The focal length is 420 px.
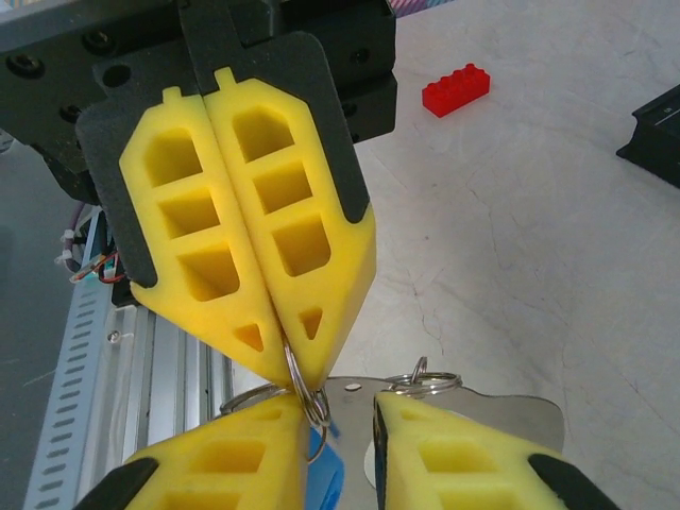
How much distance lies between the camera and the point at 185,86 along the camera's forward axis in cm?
8.6

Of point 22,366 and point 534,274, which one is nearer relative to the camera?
point 534,274

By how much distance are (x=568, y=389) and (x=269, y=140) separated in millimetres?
256

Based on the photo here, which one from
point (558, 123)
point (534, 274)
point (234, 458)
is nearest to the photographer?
point (234, 458)

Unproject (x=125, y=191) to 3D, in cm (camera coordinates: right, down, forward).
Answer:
(-4.1, -1.3, 8.2)

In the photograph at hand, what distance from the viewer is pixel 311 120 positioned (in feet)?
0.272

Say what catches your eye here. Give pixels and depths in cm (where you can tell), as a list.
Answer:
- blue key (324, 478)
- counter (532, 267): 31.1 cm
- flat silver plate (468, 410)
- keyring (310, 402)

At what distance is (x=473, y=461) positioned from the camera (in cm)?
7.0

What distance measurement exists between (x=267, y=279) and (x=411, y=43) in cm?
53.6

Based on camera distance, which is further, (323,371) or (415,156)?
(415,156)

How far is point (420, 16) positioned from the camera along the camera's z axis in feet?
1.847

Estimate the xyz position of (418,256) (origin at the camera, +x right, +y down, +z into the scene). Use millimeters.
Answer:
(67, 0, 338)

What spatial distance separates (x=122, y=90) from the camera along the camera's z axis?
87mm

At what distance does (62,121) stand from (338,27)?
0.074 metres

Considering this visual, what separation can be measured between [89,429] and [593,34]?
2.037 ft

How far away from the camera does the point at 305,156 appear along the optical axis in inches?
3.22

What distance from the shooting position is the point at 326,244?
8.9cm

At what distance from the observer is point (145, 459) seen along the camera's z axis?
64 millimetres
